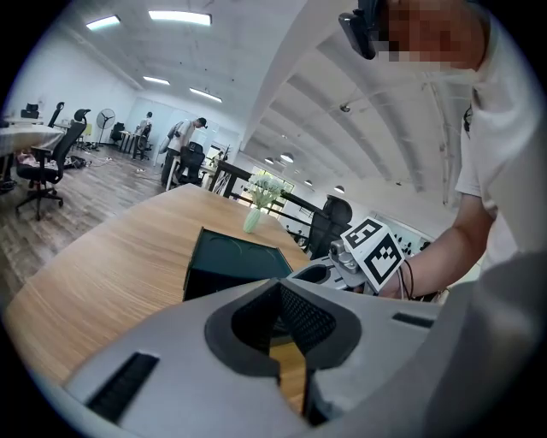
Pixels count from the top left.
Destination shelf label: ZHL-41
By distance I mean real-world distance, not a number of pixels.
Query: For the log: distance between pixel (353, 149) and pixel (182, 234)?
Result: 5.63 m
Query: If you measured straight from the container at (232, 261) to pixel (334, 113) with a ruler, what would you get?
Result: 4.44 m
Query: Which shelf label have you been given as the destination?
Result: The destination shelf label is ZHL-41.
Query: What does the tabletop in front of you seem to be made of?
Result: It seems to be made of light brown wood.
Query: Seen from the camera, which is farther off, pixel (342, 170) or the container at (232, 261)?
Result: Pixel (342, 170)
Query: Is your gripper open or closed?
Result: My gripper is open.
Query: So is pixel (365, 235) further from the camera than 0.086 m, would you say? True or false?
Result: True
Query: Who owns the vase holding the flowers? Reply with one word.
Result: Unknown
